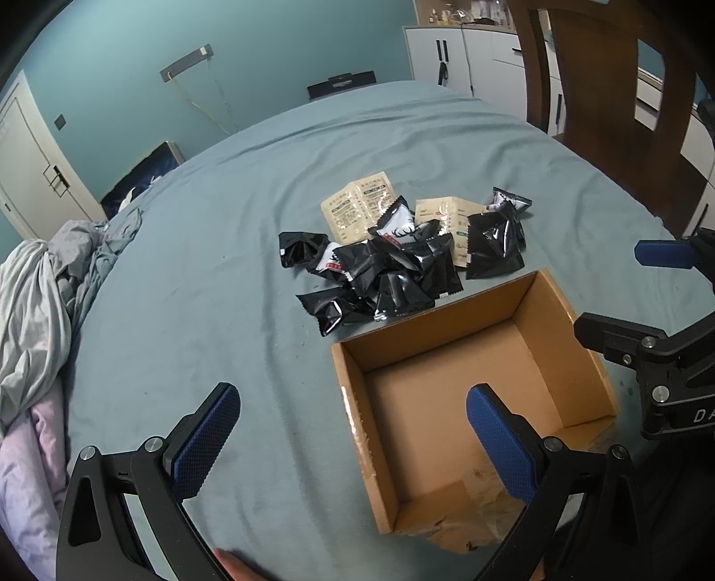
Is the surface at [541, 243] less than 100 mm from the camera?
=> nope
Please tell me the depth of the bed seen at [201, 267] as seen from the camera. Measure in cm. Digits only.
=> 37.2
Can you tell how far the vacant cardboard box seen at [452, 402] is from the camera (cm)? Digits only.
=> 21.2
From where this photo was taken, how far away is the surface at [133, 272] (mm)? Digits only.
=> 432
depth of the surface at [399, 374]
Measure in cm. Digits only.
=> 23.6
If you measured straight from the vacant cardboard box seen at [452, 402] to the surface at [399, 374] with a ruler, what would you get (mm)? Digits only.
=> 53
